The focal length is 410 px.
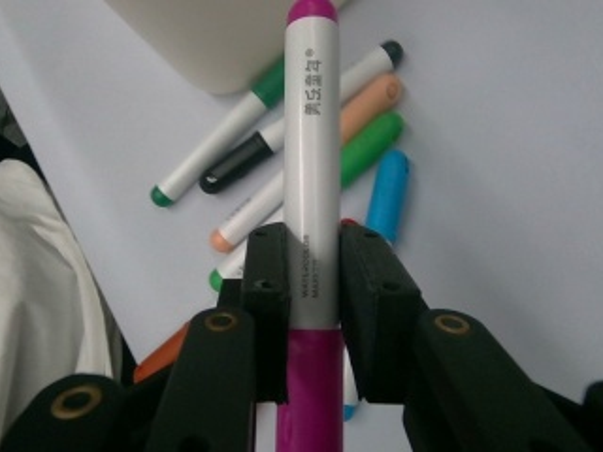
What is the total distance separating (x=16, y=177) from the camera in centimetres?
39.6

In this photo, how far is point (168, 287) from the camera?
0.245 metres

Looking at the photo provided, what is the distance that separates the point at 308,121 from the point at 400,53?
15.2 cm

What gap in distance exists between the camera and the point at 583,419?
0.060 m

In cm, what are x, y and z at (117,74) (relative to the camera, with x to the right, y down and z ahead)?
(-13.4, -11.1, 28.9)

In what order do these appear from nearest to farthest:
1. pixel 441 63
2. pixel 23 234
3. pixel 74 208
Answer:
pixel 441 63 < pixel 74 208 < pixel 23 234

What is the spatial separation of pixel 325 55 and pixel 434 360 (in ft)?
0.258

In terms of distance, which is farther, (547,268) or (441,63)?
(441,63)

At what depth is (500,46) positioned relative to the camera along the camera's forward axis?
0.735 feet

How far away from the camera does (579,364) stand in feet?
0.616

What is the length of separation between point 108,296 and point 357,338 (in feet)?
0.718

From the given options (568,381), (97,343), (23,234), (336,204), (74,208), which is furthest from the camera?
(23,234)

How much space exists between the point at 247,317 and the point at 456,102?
0.196m

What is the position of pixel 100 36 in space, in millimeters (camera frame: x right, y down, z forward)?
(-153, -145, 300)

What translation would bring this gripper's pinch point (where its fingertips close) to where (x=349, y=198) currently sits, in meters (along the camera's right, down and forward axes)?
(0.026, -0.021, 0.115)

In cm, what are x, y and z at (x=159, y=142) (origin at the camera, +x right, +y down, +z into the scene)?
(-9.5, -5.6, 26.8)

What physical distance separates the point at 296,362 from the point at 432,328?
1.33 inches

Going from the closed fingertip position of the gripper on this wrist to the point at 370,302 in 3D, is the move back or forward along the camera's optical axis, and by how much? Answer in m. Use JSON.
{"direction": "back", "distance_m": 0.036}

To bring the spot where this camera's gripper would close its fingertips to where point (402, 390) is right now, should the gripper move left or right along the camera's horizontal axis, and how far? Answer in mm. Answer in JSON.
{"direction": "right", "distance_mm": 18}

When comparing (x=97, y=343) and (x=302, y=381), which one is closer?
(x=302, y=381)

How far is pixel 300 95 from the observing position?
0.106 meters

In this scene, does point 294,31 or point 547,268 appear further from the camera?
point 547,268

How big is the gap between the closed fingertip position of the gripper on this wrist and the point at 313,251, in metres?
0.016

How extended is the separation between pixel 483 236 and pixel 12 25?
39.6 centimetres

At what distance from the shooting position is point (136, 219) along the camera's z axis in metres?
0.260

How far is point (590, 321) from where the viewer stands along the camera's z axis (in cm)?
19.0

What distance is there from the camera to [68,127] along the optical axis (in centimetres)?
29.1
